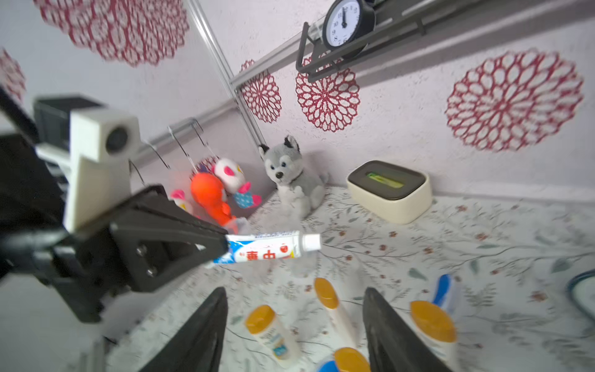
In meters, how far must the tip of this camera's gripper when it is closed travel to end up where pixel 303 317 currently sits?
0.355

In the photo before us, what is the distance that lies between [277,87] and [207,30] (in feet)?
1.065

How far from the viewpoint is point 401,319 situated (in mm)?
72

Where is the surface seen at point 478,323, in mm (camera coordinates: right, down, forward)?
(251, 180, 283)

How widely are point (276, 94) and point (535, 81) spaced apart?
0.597 metres

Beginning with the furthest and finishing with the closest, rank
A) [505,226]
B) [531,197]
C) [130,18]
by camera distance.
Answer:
[130,18], [531,197], [505,226]

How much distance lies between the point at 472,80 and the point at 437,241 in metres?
0.287

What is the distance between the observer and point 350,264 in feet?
1.457

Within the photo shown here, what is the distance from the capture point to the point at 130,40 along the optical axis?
603 mm

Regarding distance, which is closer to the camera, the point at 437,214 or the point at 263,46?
the point at 437,214

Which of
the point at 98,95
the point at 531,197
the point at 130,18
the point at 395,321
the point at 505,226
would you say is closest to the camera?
the point at 395,321

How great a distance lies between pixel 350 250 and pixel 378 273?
82 millimetres

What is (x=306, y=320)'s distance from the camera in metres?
0.387

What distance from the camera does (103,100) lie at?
57.2cm

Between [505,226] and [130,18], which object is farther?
[130,18]

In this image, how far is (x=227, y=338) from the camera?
0.425m

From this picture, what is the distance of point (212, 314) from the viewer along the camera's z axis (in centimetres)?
7.5

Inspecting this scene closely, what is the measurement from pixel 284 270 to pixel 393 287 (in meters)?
0.245

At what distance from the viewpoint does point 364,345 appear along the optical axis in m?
0.319

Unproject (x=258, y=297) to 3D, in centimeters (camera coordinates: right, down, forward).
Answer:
(-8.4, 24.6, 47.7)

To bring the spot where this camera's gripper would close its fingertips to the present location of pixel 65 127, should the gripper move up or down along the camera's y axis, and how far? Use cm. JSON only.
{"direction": "up", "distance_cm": 8.3}

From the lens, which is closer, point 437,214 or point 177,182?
point 437,214

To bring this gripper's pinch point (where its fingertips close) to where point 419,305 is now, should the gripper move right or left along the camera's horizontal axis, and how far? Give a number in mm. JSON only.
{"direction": "right", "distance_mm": 132}

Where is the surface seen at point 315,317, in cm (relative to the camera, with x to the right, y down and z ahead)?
(3.8, 23.4, 38.3)

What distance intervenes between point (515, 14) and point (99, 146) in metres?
0.534

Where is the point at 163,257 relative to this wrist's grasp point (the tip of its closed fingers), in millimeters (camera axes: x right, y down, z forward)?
(-98, 1, 58)

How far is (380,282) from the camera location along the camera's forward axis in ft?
1.262
